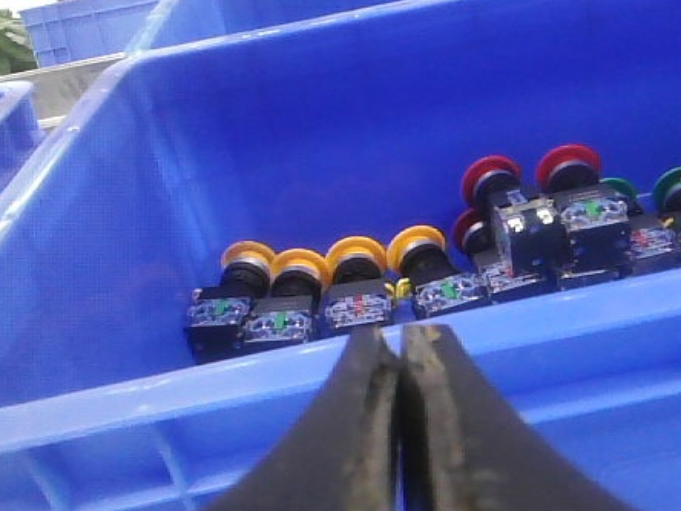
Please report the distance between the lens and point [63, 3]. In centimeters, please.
About 145.7 cm.
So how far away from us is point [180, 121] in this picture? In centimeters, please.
About 46.0 cm.
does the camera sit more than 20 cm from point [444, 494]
No.
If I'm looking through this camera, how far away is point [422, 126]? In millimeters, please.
About 467 mm.
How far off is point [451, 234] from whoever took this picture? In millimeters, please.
About 503 mm.
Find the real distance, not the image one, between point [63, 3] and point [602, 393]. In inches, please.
About 58.9 in.
